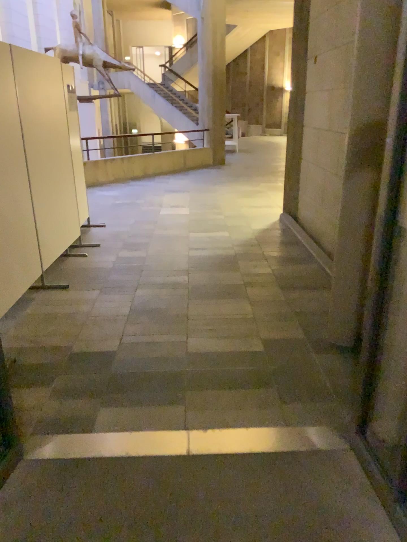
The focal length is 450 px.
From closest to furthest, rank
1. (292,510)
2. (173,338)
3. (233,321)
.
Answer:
(292,510) < (173,338) < (233,321)

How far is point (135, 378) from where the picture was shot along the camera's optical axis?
2.60 meters

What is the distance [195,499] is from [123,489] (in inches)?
11.9

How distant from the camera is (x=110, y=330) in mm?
3178

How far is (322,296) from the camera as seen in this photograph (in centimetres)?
366

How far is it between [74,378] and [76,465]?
0.69m

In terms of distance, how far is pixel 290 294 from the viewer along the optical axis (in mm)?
3709

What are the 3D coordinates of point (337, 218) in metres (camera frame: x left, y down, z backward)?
(-0.81, -0.28, -2.71)

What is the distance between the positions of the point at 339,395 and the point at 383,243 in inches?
40.6

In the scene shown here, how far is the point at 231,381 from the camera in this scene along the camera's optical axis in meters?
2.57

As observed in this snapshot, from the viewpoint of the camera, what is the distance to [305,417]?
7.40 feet

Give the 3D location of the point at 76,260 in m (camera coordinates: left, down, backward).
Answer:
(1.29, -0.05, -4.59)

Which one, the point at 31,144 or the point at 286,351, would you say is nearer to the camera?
the point at 286,351

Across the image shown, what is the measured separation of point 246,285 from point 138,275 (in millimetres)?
1021

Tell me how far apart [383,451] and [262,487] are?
0.58 m

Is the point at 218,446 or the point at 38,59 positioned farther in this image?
the point at 38,59

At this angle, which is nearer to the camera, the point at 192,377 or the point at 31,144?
the point at 192,377

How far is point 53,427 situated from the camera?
2.21 m

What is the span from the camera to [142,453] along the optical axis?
80.6 inches

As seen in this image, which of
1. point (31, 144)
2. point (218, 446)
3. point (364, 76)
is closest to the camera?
point (218, 446)

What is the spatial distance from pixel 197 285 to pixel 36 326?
1.36 metres

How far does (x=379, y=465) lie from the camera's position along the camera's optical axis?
6.32 feet

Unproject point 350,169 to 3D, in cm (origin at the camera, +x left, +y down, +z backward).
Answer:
(-85, -55, -259)
